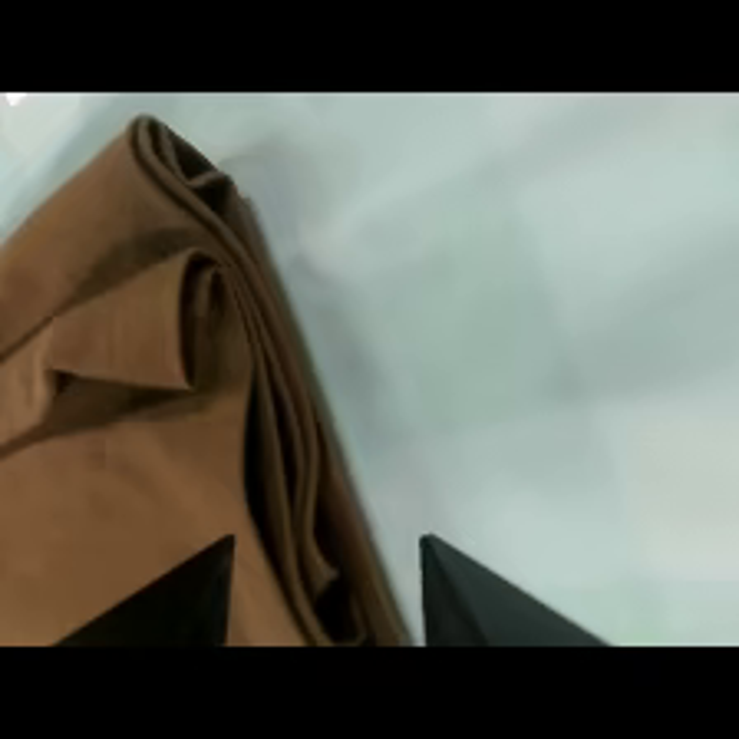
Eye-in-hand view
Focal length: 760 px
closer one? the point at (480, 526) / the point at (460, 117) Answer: The point at (460, 117).
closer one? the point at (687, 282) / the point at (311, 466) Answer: The point at (687, 282).
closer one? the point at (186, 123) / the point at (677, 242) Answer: The point at (677, 242).
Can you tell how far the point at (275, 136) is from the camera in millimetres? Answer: Roughly 200 mm.
